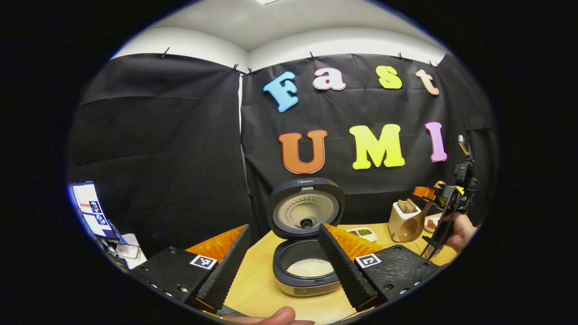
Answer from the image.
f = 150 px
(1) Are the camera and the divided dish at [364, 233] separated by more than 100 cm? (Y/N)
Solution: N.
(2) Hey, which is nearer the camera, the cooker at [307, 266] or the surface at [388, 221]?
Solution: It looks like the cooker at [307, 266] is nearer.
(3) What is the distance between the camera and the white toaster at [403, 218]? No need to be exact.
Solution: 38 cm or so.
